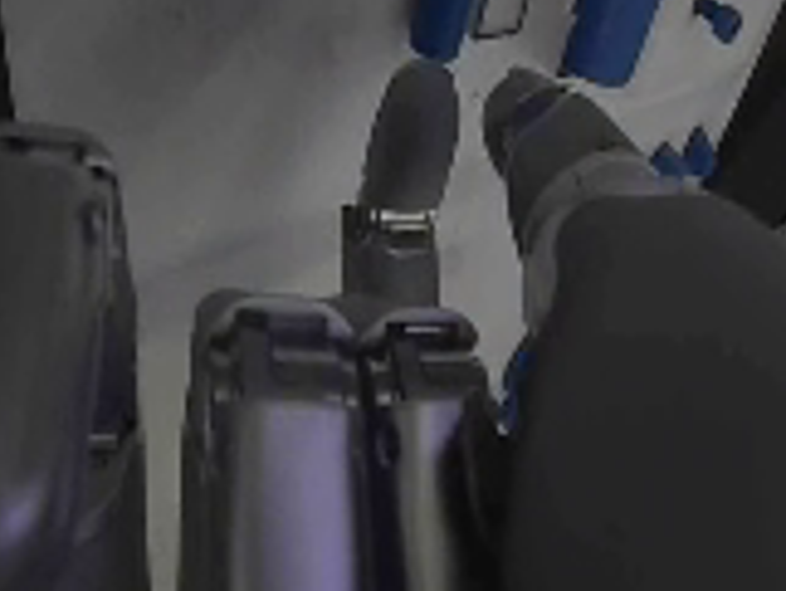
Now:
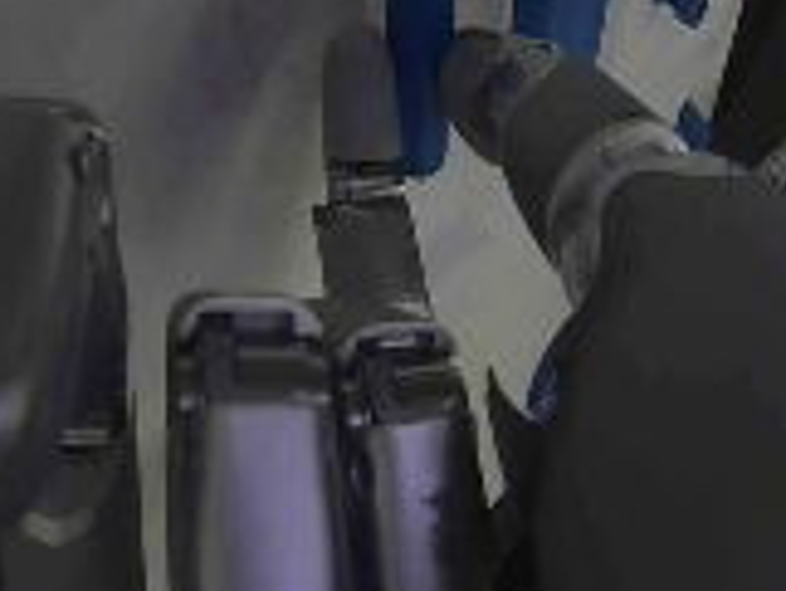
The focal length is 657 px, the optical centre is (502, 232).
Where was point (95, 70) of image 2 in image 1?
out of view
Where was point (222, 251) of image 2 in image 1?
[301, 79]
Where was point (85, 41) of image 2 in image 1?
out of view
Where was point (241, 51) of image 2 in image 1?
out of view
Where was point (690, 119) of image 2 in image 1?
[699, 144]
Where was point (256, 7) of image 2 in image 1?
out of view
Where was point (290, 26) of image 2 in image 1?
out of view
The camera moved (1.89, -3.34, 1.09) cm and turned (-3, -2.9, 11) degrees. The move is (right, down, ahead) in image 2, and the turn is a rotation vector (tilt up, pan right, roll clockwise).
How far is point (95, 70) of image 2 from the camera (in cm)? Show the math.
Match in image 1: out of view, so can't triangulate
Depth ~ 10.7 cm
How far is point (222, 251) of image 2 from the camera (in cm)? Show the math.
Match in image 1: (301, 79)
Lens distortion: too large to triangulate
Depth ~ 14.9 cm
